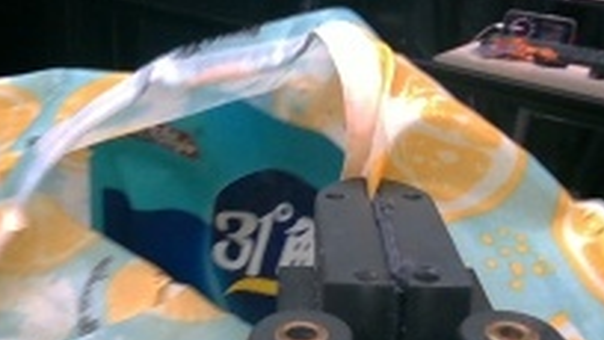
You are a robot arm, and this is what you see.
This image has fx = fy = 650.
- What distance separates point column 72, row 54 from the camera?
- 150.0 centimeters
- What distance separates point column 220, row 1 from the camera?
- 163.2 centimeters
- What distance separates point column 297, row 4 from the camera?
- 212.4 centimeters
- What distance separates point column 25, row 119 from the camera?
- 22.4 centimeters
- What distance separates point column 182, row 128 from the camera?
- 22.7 centimeters
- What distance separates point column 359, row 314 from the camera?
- 7.8 centimeters
